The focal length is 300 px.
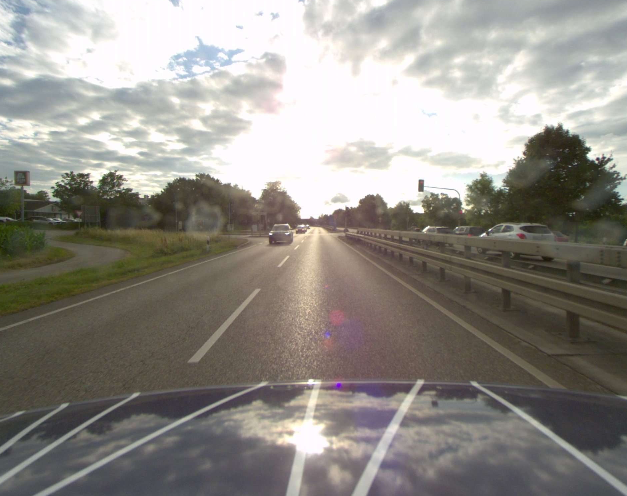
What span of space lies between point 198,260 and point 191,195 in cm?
5312

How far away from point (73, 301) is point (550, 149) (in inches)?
1511

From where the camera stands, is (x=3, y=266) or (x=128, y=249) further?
(x=128, y=249)

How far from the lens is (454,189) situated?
110ft

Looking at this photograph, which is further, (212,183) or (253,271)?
(212,183)

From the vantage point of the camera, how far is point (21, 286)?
10.5 metres

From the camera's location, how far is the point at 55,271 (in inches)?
558

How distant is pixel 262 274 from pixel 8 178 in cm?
8157

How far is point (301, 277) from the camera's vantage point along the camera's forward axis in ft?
31.6

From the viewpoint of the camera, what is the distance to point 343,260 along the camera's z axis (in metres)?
13.6

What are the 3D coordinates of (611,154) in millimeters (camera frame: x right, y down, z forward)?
(27002, -8416, 26470)

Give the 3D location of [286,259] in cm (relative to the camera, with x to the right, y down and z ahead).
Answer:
(-133, 52, 1474)

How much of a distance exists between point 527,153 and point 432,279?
32.4 m

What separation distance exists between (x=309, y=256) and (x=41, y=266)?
13762 millimetres

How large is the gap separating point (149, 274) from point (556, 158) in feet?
120

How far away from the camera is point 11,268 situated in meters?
14.0

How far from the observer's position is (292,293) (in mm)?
7522

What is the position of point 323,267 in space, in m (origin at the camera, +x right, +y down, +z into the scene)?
(0.38, 0.72, 11.77)

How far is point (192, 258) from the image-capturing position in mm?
15963

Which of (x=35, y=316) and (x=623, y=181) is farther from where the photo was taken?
(x=623, y=181)

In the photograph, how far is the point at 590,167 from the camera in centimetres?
2751

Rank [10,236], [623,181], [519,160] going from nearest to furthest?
1. [10,236]
2. [623,181]
3. [519,160]

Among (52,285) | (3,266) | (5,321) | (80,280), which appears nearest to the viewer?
(5,321)
